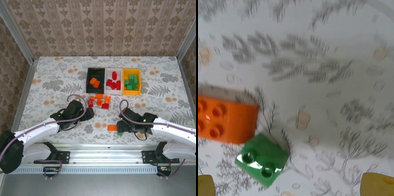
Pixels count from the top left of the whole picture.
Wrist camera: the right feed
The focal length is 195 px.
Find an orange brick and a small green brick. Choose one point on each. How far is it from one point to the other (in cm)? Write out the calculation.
Orange brick: pixel (219, 118), depth ~ 14.7 cm
Small green brick: pixel (261, 159), depth ~ 13.3 cm
Difference across the image ~ 4.3 cm
Depth difference = 14.7 - 13.3 = 1.4 cm
Straight-line distance = sqrt(difference across the image**2 + depth difference**2) = sqrt(4.3**2 + 1.4**2) = 4.5 cm
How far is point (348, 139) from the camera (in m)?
0.150
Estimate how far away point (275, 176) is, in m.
0.133
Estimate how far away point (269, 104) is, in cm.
15.8
